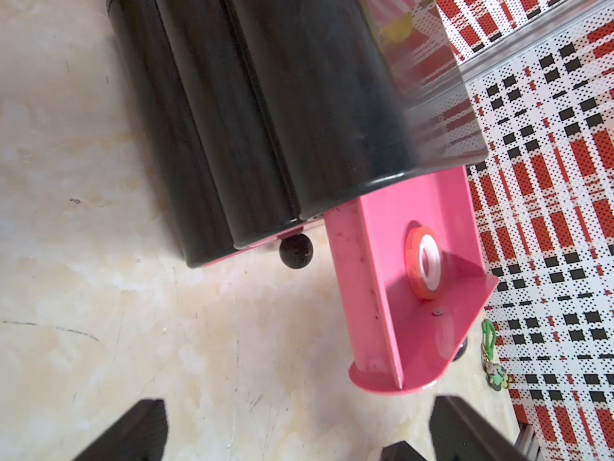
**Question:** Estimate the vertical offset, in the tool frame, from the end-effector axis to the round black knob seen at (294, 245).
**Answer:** down 5.3 cm

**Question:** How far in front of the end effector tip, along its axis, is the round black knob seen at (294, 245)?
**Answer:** about 18.7 cm

